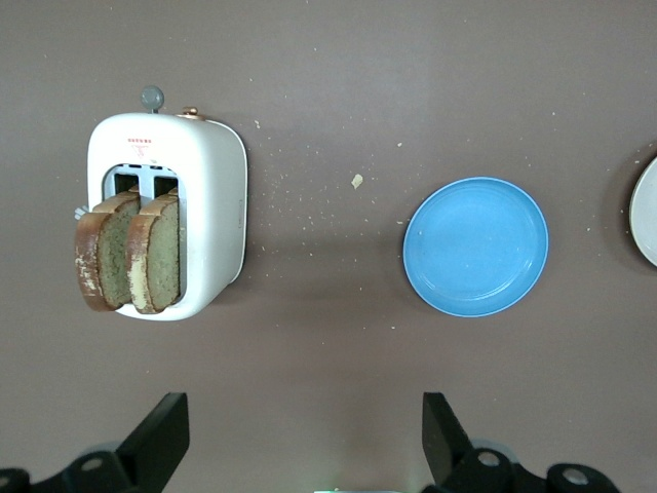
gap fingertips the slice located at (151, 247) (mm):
251
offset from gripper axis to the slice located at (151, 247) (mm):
left: 151 and up: 49
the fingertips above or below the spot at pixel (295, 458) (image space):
above
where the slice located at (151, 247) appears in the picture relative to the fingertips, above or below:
above
